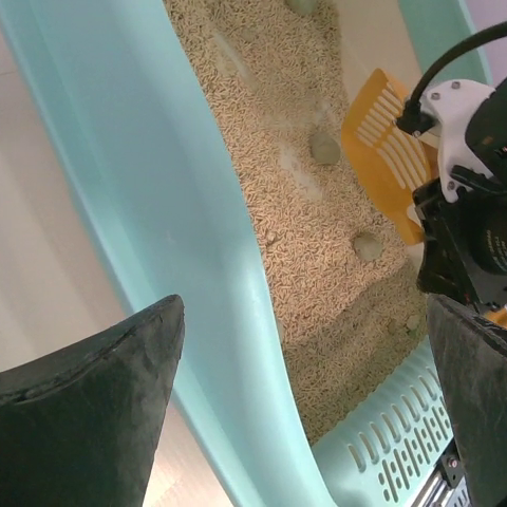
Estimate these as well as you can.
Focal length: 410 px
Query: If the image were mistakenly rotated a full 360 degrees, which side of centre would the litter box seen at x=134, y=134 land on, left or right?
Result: left
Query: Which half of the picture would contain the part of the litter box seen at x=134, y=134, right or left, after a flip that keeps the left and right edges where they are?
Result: left
